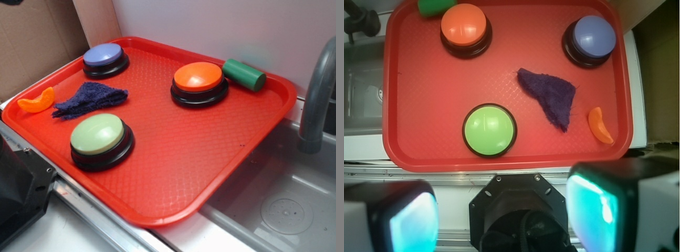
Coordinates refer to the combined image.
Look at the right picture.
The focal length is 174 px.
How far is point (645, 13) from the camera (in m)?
0.228
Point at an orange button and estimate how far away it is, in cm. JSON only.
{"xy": [463, 25], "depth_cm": 25.5}
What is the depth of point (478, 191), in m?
0.282
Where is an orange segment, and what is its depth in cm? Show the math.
Pixel: (600, 126)
Edge pixels: (591, 109), (605, 143)
Apparent span = sqrt((605 - 591)^2 + (143 - 109)^2) = 37 px
Real span ≈ 6.2 cm
Depth = focal length * real span / apparent span = 174 * 6.2 / 37 = 29.2 cm
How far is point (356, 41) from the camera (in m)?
0.285
